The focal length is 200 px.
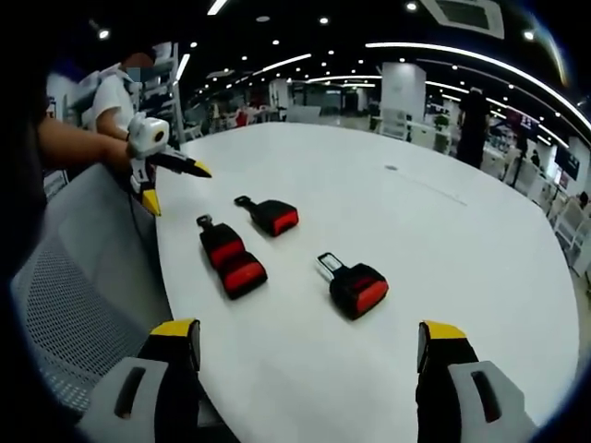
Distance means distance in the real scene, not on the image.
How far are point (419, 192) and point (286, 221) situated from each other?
355mm

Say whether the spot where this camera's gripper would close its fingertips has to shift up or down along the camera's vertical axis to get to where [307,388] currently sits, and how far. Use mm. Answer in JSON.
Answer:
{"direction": "down", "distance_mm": 77}

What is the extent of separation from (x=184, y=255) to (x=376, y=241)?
0.301 meters

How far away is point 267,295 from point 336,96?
584.8 centimetres

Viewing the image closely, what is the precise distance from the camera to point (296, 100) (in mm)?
4633

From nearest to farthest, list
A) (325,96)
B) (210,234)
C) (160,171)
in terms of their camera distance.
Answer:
(210,234) → (160,171) → (325,96)

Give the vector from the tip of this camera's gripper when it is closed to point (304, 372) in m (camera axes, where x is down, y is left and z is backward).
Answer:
(0.067, 0.001, -0.019)

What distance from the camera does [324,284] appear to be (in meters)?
0.227

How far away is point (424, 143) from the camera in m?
2.320

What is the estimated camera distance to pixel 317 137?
95.5 centimetres

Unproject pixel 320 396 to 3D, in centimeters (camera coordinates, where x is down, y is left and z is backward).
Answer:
(14.4, -1.7, -12.4)

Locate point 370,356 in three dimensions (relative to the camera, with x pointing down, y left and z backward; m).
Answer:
(0.121, -0.066, -0.151)

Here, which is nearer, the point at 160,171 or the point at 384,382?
the point at 384,382

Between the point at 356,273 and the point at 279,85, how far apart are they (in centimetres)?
593.4

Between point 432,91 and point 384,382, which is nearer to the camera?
point 384,382

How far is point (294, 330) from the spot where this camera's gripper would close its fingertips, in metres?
0.069

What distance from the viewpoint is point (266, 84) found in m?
4.577

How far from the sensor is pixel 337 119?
4670 mm

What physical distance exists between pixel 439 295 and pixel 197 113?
5948 millimetres

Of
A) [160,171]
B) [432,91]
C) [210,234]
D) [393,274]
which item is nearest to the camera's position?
[393,274]

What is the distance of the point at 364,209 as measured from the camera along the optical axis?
358mm

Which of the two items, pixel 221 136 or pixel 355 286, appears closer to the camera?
pixel 355 286

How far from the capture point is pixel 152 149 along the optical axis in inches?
10.68

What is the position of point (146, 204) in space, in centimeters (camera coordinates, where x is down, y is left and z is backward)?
(-4.1, 25.0, -24.4)

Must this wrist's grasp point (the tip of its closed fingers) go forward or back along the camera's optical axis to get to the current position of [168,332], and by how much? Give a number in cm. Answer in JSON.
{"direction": "back", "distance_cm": 4.4}

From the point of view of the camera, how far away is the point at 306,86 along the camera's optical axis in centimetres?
446.2

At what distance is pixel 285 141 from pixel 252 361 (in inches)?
35.86
